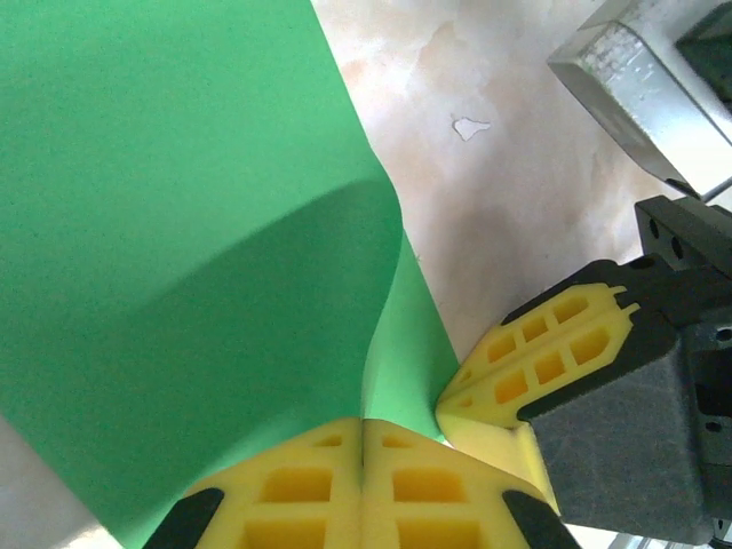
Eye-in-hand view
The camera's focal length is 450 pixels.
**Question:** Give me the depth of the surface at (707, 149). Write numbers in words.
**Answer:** eight centimetres

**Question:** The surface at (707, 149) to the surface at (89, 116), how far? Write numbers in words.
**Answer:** twelve centimetres

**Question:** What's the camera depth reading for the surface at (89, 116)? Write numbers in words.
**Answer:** eight centimetres

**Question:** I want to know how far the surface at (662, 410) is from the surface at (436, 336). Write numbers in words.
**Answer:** six centimetres

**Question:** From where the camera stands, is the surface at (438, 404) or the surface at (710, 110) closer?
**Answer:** the surface at (710, 110)

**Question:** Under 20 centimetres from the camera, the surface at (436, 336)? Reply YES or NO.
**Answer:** YES

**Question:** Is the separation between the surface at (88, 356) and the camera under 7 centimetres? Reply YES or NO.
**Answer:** NO

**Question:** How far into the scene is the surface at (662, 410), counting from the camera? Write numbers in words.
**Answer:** ten centimetres

